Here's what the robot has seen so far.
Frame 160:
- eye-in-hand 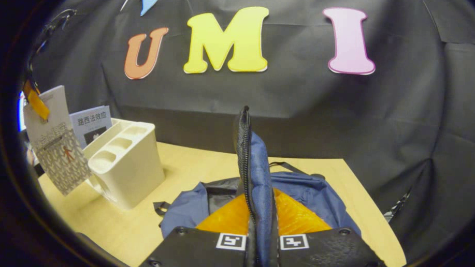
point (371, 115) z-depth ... 47.0 centimetres.
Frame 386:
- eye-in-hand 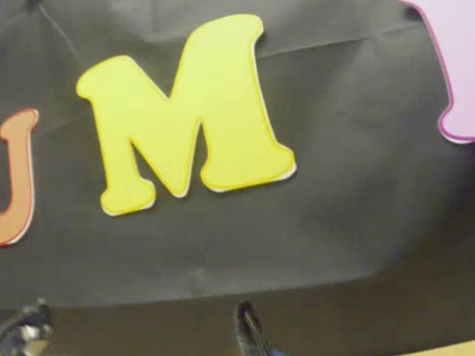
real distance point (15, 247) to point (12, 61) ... 47.2 centimetres.
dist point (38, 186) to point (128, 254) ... 26.5 centimetres.
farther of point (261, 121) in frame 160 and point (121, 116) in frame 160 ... Point (121, 116) in frame 160.
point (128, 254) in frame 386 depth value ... 65.2 centimetres.
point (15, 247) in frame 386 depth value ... 74.8 centimetres.
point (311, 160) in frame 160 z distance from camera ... 62.1 centimetres.
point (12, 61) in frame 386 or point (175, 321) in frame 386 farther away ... Point (12, 61) in frame 386.
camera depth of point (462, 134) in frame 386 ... 46.4 centimetres.
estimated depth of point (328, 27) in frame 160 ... 41.2 centimetres.
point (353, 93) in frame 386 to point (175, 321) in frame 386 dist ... 49.8 centimetres.
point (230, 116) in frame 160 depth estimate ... 63.1 centimetres.
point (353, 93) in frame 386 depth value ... 53.0 centimetres.
